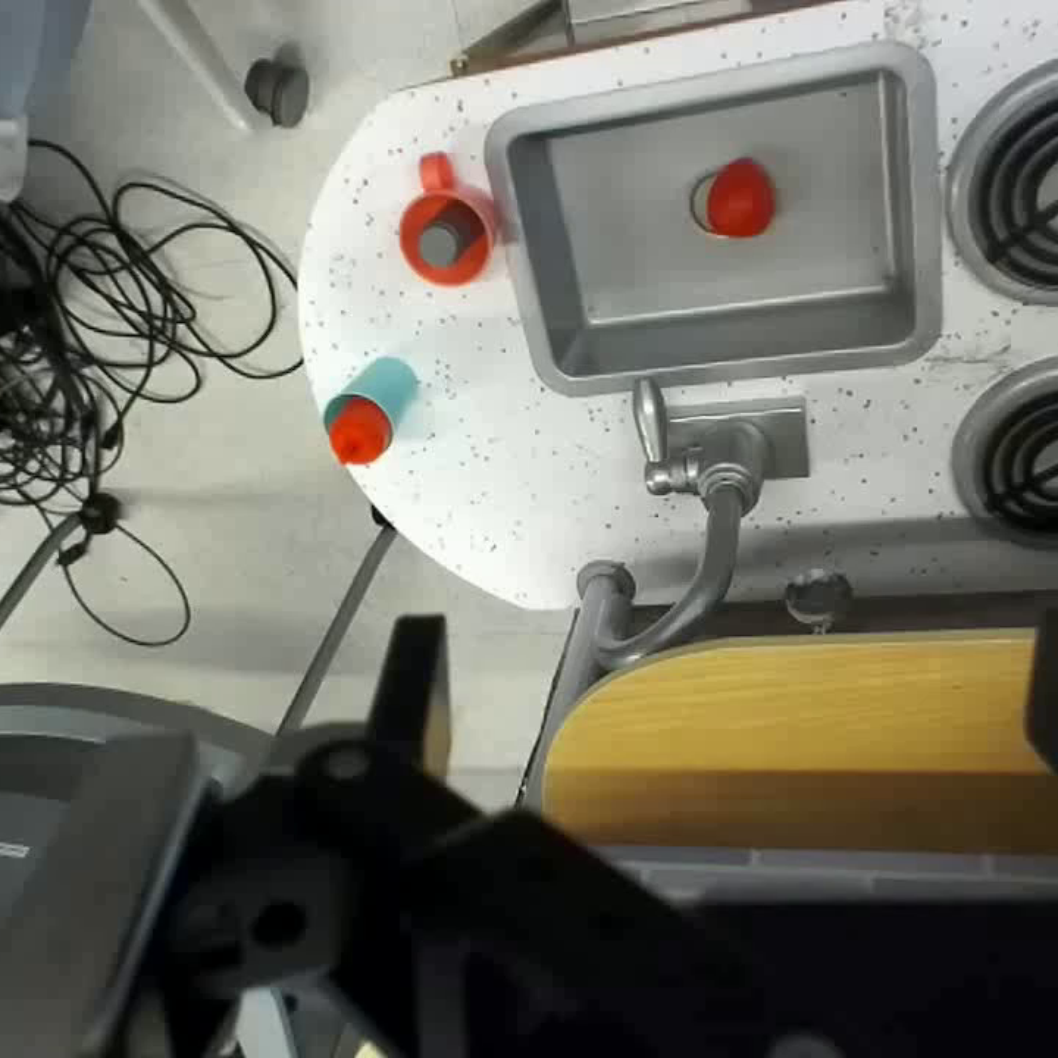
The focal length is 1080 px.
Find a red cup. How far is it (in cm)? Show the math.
Pixel: (450, 215)
Endpoints: (408, 208), (493, 236)
Apparent size = sqrt((493 - 408)^2 + (236 - 208)^2) = 89 px
Physical size: about 5.3 cm
Distance from the camera = focal length * physical size / apparent size = 1080 * 5.3 / 89 = 64.3 cm
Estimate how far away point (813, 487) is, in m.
0.712
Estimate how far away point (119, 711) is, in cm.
120.0
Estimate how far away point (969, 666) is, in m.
0.463
